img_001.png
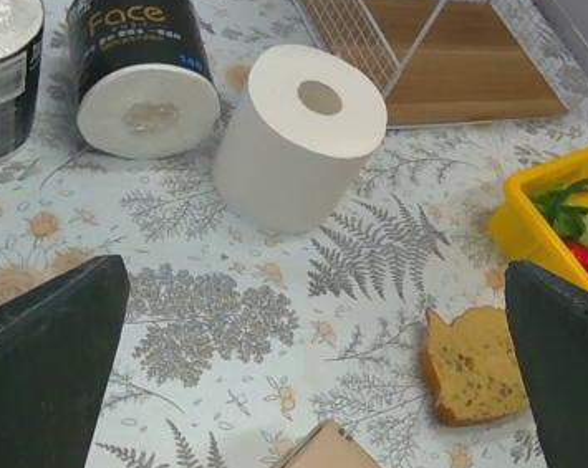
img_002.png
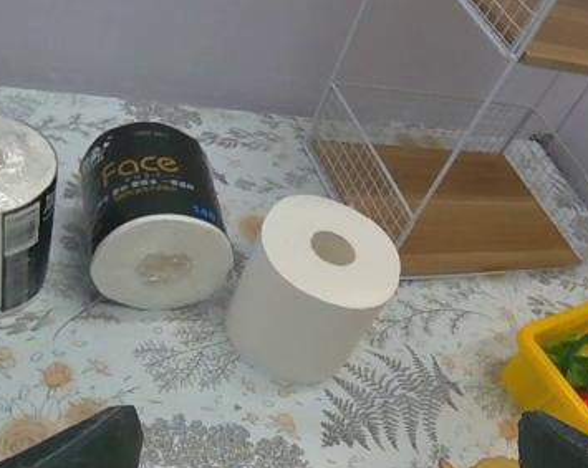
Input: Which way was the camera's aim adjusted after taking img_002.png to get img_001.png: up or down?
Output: down
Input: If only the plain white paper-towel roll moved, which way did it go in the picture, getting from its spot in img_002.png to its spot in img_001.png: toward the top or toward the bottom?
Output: toward the top
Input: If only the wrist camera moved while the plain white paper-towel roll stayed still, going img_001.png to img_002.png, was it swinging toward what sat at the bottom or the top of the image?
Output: the top
